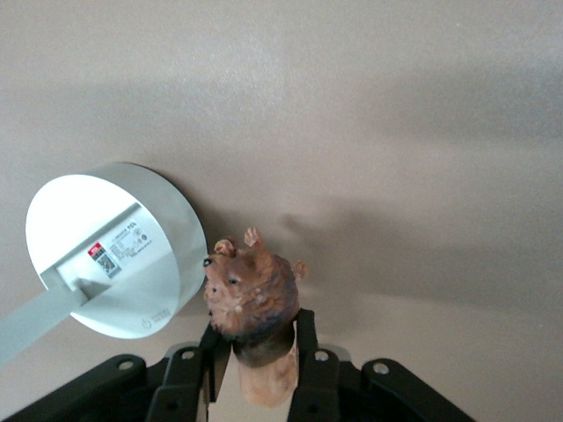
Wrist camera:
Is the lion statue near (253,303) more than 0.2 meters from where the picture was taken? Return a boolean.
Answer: False
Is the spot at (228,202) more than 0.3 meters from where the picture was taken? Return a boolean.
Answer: False
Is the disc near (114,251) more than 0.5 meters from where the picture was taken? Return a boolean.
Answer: False
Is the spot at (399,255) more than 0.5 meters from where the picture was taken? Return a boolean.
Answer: False
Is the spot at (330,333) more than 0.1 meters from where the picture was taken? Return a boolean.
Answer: True
